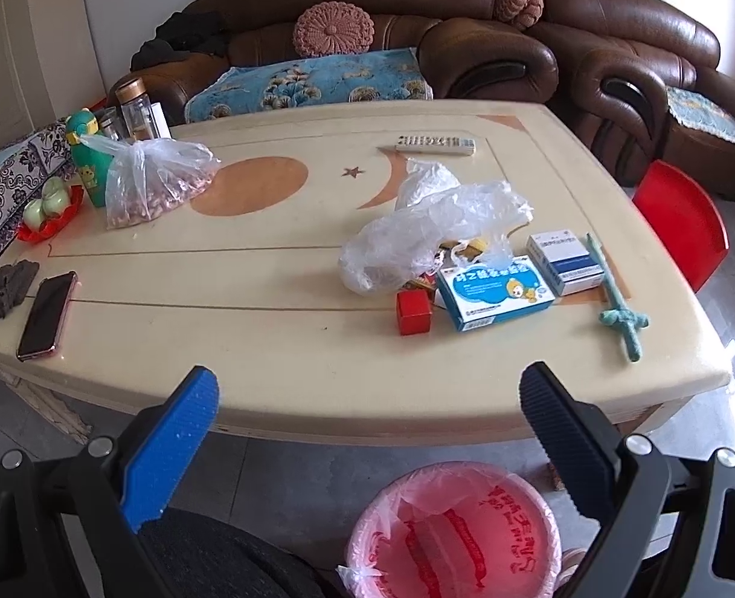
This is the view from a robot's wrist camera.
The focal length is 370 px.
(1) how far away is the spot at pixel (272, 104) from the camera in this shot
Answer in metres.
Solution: 1.181 metres
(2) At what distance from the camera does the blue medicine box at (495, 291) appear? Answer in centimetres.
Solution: 34.3 centimetres
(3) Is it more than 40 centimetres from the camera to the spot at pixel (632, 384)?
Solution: no
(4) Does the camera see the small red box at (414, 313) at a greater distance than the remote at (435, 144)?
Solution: no
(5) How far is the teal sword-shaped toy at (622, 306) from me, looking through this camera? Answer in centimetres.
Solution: 33.2 centimetres
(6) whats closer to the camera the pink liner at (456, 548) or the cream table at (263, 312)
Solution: the cream table
